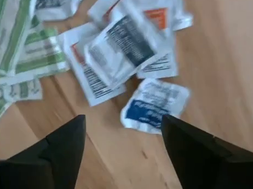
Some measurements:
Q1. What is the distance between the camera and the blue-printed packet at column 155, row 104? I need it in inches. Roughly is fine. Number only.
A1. 6

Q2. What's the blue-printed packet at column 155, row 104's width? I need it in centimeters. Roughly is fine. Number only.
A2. 5

